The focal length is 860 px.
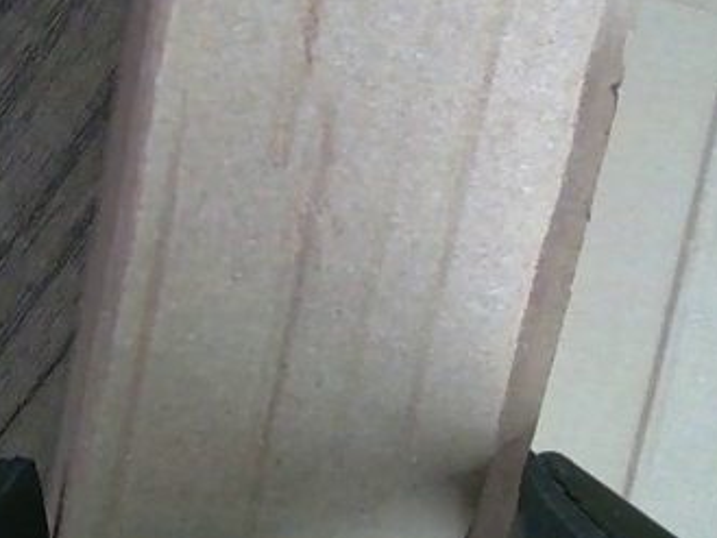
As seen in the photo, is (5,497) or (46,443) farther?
(46,443)

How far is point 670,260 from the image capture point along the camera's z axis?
194 mm

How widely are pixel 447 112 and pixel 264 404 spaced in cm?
3.2

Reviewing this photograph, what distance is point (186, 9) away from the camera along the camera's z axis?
0.219 ft

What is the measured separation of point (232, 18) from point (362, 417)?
40 mm

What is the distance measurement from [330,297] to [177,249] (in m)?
0.015

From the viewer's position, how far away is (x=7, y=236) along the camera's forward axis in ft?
0.484

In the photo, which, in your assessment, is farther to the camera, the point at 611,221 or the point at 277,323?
the point at 611,221

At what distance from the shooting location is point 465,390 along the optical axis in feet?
0.288

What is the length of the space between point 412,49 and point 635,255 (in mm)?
127

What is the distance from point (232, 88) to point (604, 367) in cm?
14.3

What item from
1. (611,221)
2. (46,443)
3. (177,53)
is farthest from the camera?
(611,221)

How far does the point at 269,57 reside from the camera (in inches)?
2.77

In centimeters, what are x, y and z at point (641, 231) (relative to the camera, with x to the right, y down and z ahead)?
(6.0, -0.8, 18.9)

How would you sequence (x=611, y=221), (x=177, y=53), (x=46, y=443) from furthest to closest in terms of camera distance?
1. (x=611, y=221)
2. (x=46, y=443)
3. (x=177, y=53)

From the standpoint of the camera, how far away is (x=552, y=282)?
0.088 metres

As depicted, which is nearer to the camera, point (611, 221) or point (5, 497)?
point (5, 497)

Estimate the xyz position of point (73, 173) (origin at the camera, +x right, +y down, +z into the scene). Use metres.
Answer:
(-0.052, -0.017, 0.150)

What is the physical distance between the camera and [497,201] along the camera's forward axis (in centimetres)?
8.3

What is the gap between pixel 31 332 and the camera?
0.153 meters

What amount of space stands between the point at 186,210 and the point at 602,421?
0.147m

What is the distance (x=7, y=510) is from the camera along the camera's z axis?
8.2 cm

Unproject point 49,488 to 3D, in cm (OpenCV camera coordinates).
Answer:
(-5.8, 4.1, 15.9)
